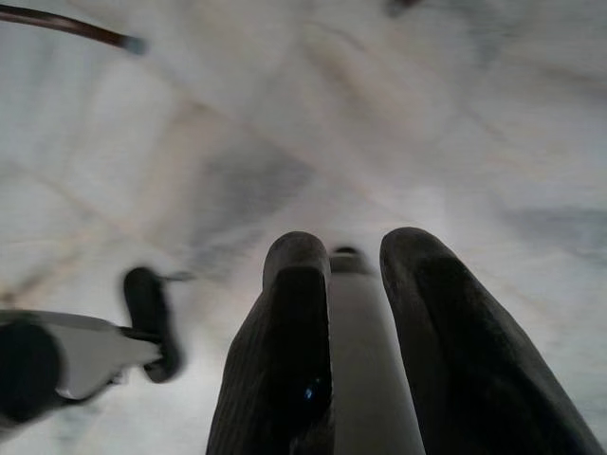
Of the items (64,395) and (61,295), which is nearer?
(64,395)

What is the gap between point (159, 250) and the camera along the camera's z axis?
2.104ft

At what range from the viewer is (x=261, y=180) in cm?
62.5

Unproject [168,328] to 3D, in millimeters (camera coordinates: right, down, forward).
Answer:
(-224, 177, 632)

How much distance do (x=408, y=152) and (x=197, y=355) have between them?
0.481 meters

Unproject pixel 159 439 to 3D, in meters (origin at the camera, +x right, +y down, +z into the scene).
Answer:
(-0.243, 0.369, 0.642)

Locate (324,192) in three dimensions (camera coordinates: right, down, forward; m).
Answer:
(0.035, -0.047, 0.617)

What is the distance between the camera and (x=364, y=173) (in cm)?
61.1

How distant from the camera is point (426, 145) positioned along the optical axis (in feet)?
1.979

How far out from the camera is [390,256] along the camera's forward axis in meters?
0.091

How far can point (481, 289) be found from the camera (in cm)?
7.0

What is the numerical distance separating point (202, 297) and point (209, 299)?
12 millimetres

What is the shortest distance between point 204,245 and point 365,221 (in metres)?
0.269

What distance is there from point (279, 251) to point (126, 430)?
2.329ft

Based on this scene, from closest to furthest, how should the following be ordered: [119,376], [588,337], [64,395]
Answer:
[64,395] < [119,376] < [588,337]

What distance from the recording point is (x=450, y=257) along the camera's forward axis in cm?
8.0

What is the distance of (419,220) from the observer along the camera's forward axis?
60.5 cm

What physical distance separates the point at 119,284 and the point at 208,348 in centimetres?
18.4

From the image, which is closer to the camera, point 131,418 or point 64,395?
point 64,395

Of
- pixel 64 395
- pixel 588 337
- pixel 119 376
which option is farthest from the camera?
pixel 588 337

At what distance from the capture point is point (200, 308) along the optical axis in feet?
2.085

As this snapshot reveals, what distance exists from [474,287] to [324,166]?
1.828 ft

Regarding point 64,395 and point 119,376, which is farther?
point 119,376
